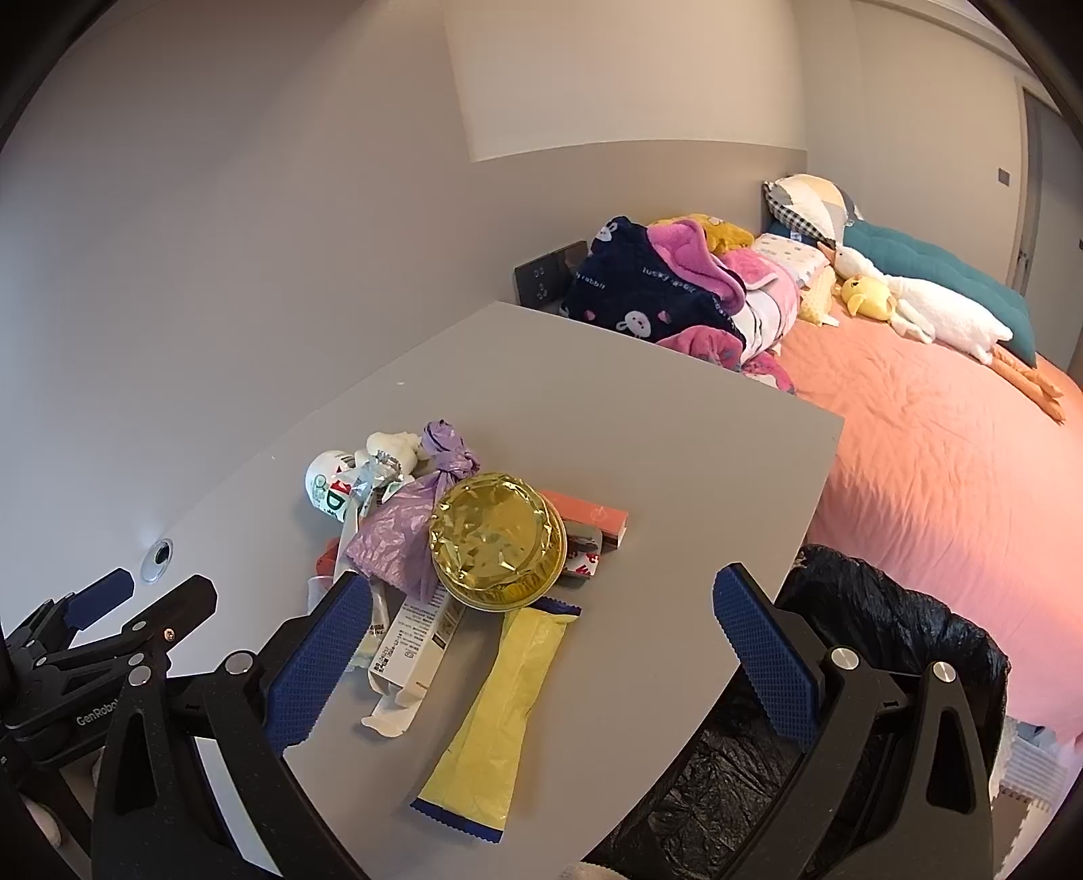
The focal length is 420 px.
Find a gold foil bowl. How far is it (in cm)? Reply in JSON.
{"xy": [498, 542], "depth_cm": 21.6}
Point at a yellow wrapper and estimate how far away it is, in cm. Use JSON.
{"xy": [468, 789], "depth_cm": 15.2}
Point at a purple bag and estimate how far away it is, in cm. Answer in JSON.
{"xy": [389, 545], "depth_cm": 24.0}
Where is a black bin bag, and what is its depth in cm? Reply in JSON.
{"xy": [855, 609], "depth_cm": 31.0}
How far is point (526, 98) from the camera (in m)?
0.447
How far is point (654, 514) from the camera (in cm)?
28.9
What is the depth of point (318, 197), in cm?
33.9
